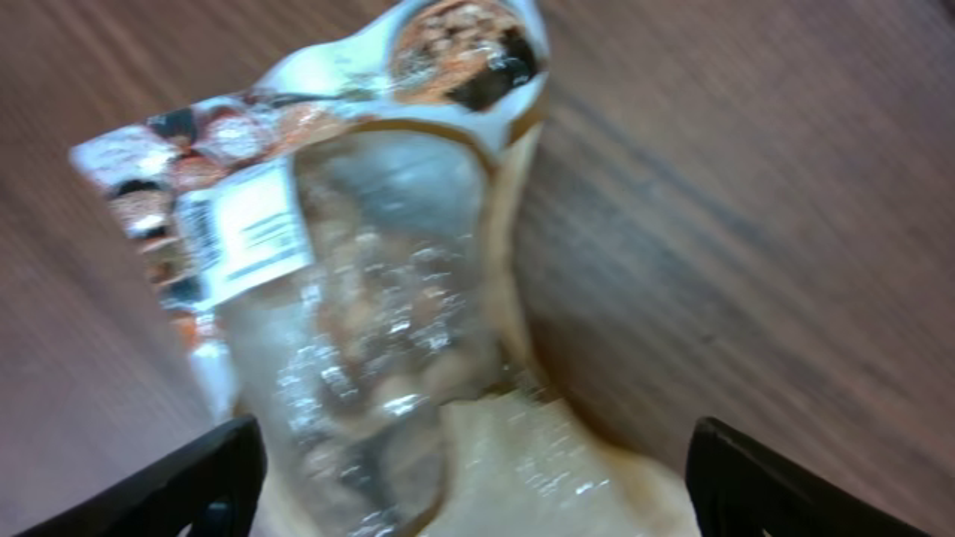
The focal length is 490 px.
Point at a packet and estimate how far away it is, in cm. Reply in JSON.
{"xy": [314, 194], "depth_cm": 13.9}
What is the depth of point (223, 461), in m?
0.08
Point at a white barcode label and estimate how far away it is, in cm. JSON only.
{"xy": [240, 217], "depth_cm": 14.3}
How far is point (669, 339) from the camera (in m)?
0.17
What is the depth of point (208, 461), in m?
0.08
